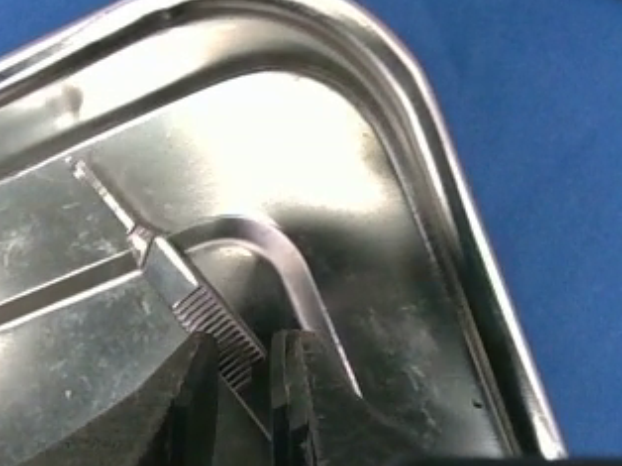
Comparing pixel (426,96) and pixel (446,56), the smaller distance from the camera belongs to pixel (426,96).
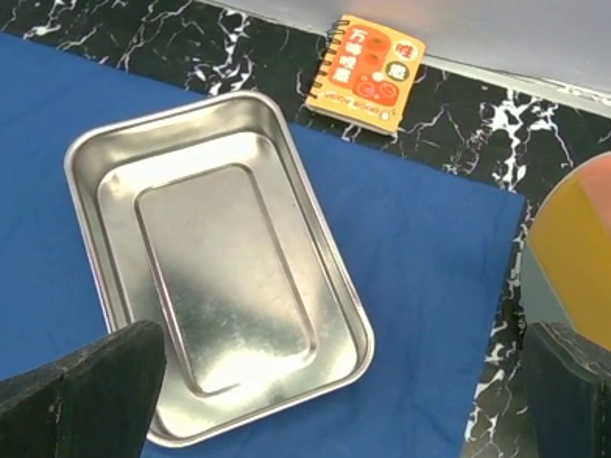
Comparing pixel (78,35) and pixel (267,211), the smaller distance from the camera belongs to pixel (267,211).
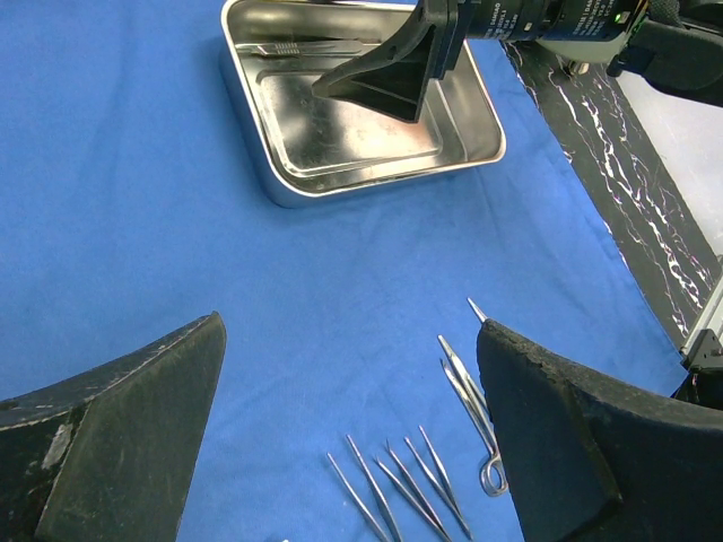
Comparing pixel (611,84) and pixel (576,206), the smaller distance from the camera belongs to pixel (576,206).
